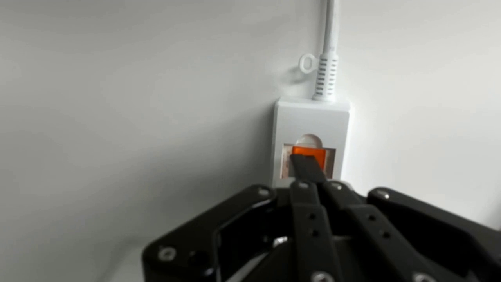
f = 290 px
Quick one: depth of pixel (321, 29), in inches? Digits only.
7.9
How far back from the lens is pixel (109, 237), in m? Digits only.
0.300
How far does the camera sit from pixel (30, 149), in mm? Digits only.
289
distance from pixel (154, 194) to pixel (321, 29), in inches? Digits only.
8.0
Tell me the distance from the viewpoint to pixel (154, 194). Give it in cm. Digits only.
27.2
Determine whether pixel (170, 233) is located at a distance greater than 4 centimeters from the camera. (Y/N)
Y.
